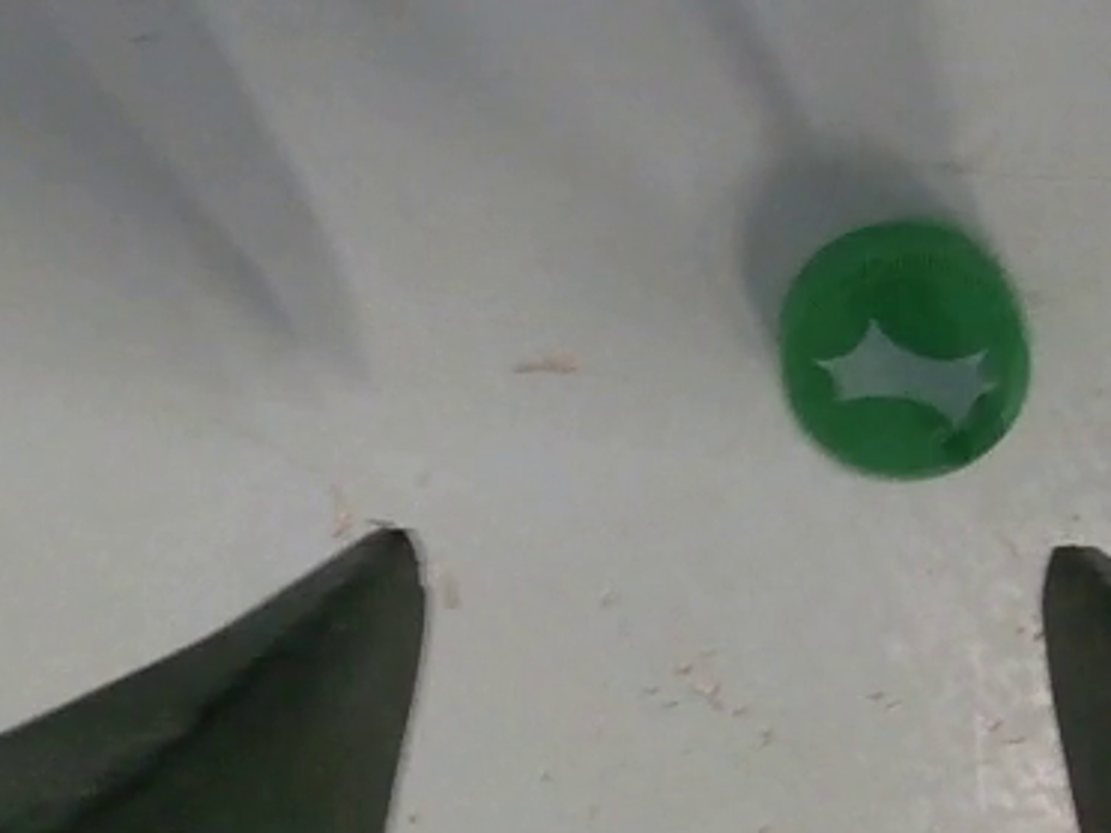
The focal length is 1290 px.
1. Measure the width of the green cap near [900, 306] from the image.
about 2.9 cm
